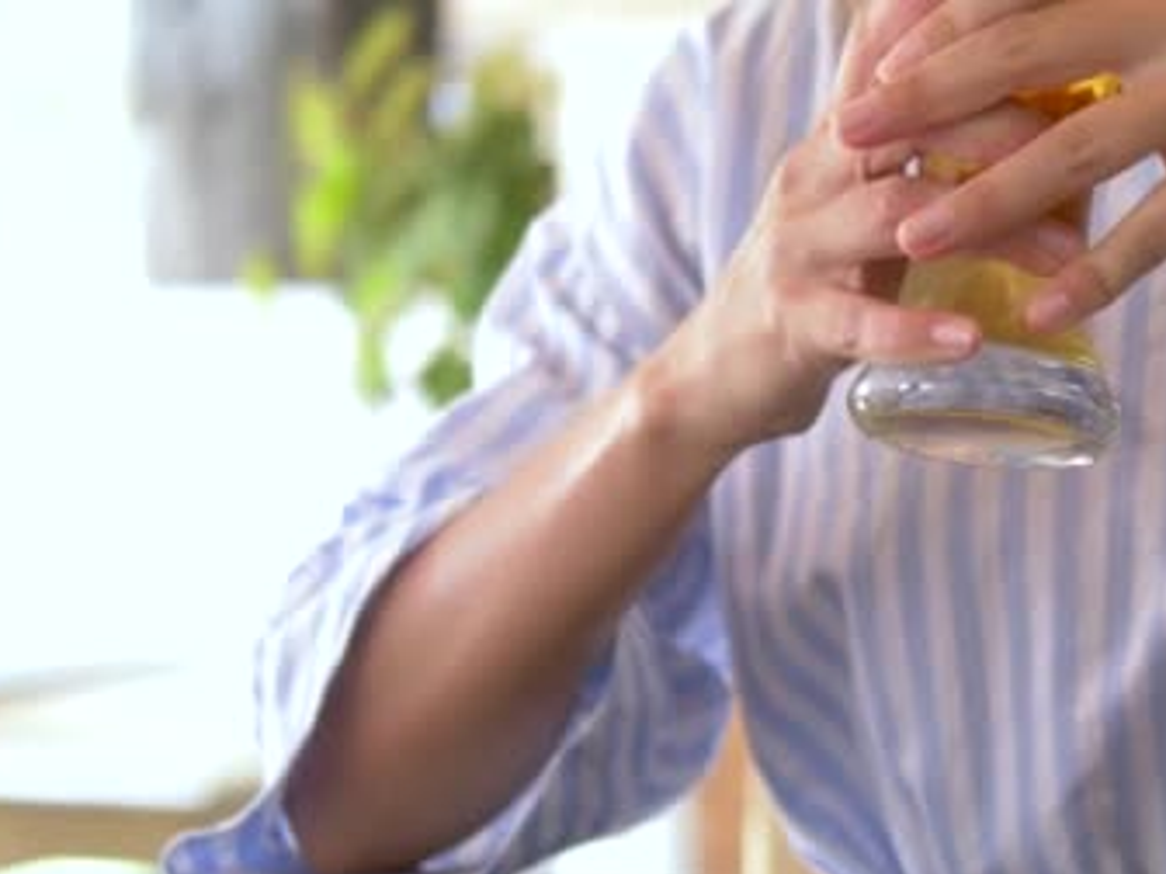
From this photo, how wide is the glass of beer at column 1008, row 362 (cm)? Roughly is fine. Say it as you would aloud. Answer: Seven centimetres.
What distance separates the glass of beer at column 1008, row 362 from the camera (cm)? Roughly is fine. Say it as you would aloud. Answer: One hundred ten centimetres.
